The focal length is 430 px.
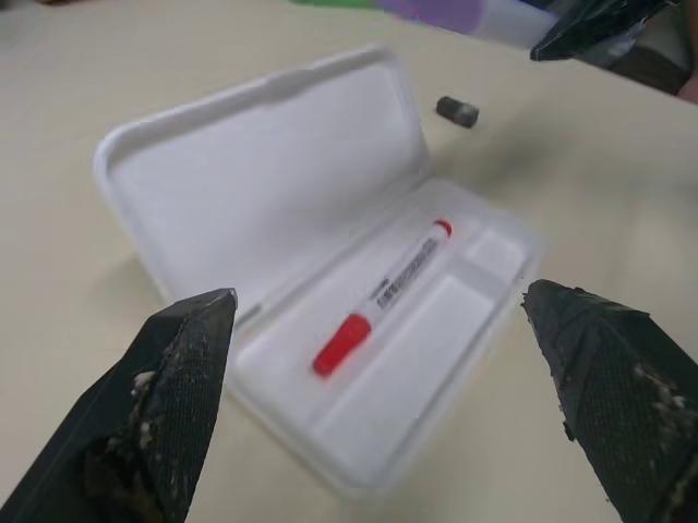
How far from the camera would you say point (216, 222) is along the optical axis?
183mm

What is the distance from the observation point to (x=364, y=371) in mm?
194

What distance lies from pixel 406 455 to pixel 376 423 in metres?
0.017

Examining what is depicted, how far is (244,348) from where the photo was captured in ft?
0.624

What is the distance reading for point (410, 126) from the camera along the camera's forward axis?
280 millimetres

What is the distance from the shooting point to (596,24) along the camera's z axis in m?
0.164

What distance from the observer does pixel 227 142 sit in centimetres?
18.5

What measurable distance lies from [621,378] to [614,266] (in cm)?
24.9

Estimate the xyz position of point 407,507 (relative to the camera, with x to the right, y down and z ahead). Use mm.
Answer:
(22, 91, 158)

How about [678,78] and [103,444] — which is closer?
[103,444]

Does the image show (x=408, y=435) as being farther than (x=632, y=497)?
Yes

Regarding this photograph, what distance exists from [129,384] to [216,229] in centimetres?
12.8

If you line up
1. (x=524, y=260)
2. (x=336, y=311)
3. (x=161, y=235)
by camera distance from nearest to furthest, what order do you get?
(x=161, y=235)
(x=336, y=311)
(x=524, y=260)

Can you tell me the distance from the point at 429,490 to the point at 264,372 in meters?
0.081

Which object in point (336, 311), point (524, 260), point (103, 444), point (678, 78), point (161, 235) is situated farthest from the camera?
point (678, 78)

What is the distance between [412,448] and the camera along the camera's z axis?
173 mm

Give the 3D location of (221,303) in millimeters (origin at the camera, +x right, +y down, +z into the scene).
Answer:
(-28, 9, 93)

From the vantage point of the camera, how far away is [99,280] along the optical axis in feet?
0.678

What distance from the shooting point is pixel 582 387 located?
79 mm

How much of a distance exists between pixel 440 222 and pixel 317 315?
0.101 meters

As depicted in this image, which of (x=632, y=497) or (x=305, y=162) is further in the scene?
(x=305, y=162)

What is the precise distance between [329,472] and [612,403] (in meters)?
0.119

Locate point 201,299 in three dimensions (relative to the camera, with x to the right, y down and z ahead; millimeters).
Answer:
(-31, 8, 91)
